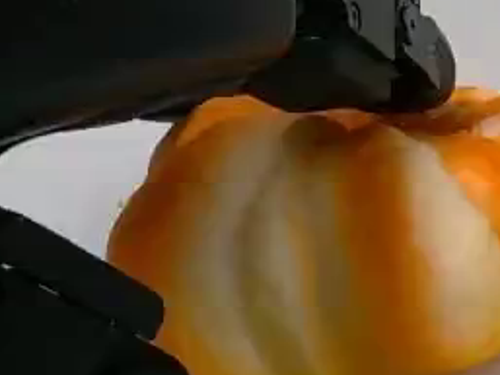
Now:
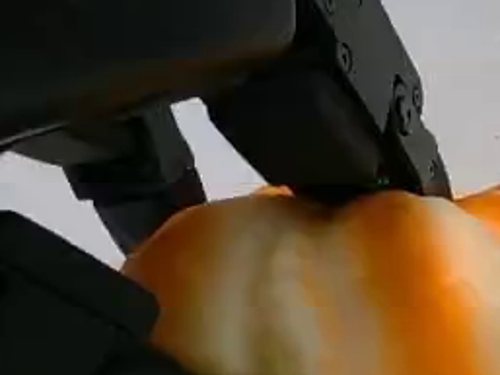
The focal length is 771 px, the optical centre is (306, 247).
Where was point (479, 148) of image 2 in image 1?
[497, 58]
